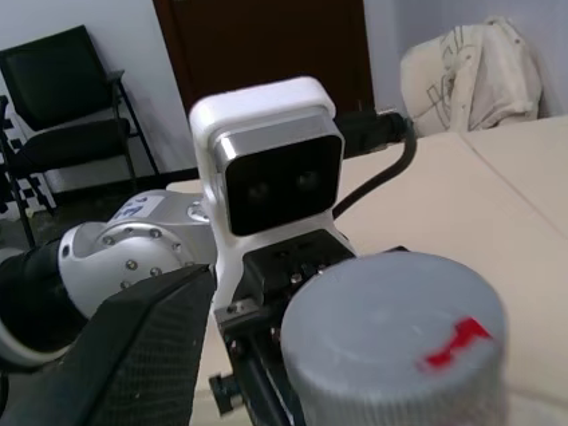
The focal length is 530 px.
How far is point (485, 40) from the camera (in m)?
1.29
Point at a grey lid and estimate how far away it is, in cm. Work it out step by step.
Location: (369, 327)
Opposite edges: (281, 342), (505, 321)
Apparent span = √((505 - 281)² + (342 - 321)²) = 225 px
Real span ≈ 4.6 cm
Depth = focal length · real span / apparent span = 530 · 4.6 / 225 = 10.8 cm
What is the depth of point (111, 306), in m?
0.08
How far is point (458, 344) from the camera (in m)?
0.10
